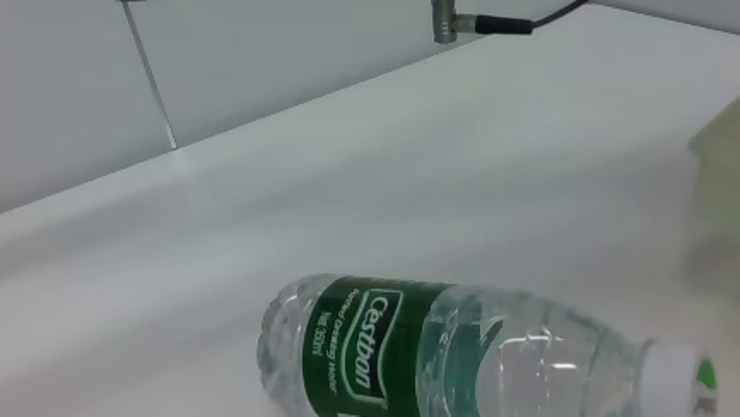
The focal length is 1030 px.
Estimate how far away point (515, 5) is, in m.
0.962
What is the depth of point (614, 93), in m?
0.732
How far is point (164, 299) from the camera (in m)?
0.606
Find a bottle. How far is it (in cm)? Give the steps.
Position in the image: (467, 370)
Edge pixels: (257, 351), (715, 393)
Span in the image = √((715 − 257)² + (393 − 351)²) = 460 px
Physical span ≈ 18.1 cm
Distance = focal length × physical span ÷ span in the image = 1030 × 18.1 ÷ 460 = 40.5 cm
